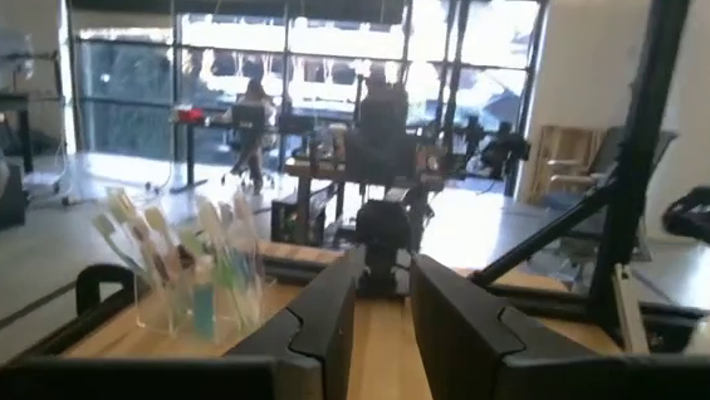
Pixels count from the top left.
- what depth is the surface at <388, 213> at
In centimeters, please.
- Roughly 65.6 cm.
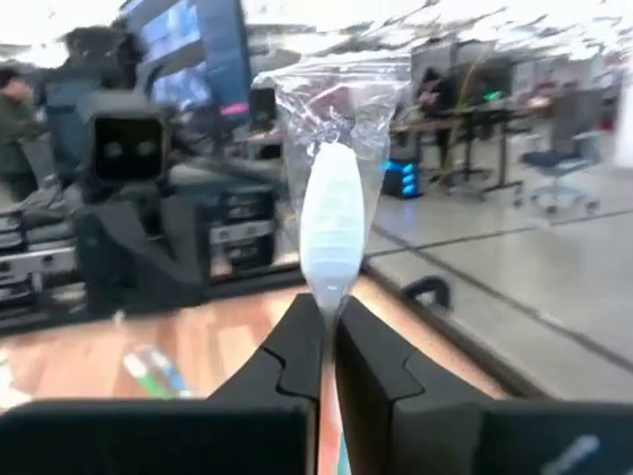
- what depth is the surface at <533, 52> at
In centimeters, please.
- Roughly 492.0 cm.
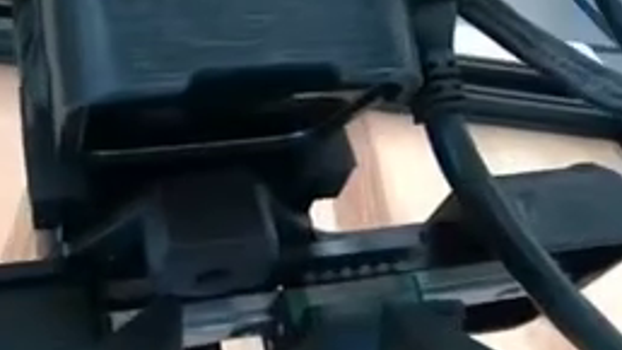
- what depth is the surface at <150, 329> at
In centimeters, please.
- Roughly 9.1 cm.
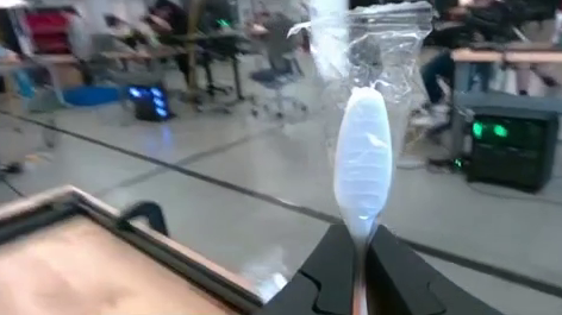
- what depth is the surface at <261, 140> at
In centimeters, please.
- Roughly 383.9 cm.
